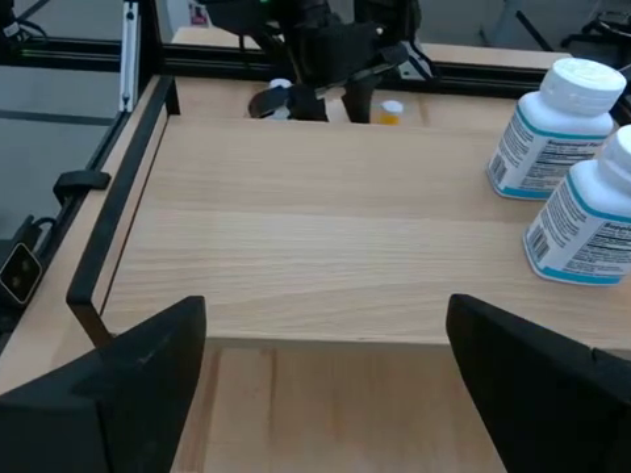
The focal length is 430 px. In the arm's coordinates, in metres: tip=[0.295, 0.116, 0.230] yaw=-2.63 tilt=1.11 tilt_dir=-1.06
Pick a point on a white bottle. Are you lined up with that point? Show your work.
White bottle: at (561, 124)
Where the gripper would land if lowered vertically: (306, 435)
Gap right in the image ≈ 0.150 m
Gap up in the image ≈ 0.153 m
Image right, in the arm's axes = (cos(yaw), sin(yaw)) = (cos(-2.63), sin(-2.63)) = (-0.872, -0.490)
Image up, in the arm's axes = (-sin(yaw), cos(yaw)) = (0.490, -0.872)
Move = gap right × image right + gap up × image up = 0.150 × (-0.872, -0.490) + 0.153 × (0.490, -0.872) = (-0.056, -0.207) m
New position = tip + move = (0.295, 0.116) + (-0.056, -0.207) = (0.239, -0.091) m
Distance to move = √((-0.056)² + (-0.207)²) = 0.214 m
Lined up (within 0.02 m)? 0.214 ≥ 0.02, so no
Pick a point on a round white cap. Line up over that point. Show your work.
Round white cap: at (581, 87)
Where the gripper would land if lowered vertically: (306, 435)
Gap right in the image ≈ 0.151 m
Gap up in the image ≈ 0.154 m
Image right, in the arm's axes = (cos(yaw), sin(yaw)) = (cos(-2.63), sin(-2.63)) = (-0.872, -0.490)
Image up, in the arm's axes = (-sin(yaw), cos(yaw)) = (0.490, -0.872)
Move = gap right × image right + gap up × image up = 0.151 × (-0.872, -0.490) + 0.154 × (0.490, -0.872) = (-0.056, -0.208) m
New position = tip + move = (0.295, 0.116) + (-0.056, -0.208) = (0.239, -0.092) m
Distance to move = √((-0.056)² + (-0.208)²) = 0.215 m
Lined up before moving (within 0.02 m)? 0.215 ≥ 0.02, so no
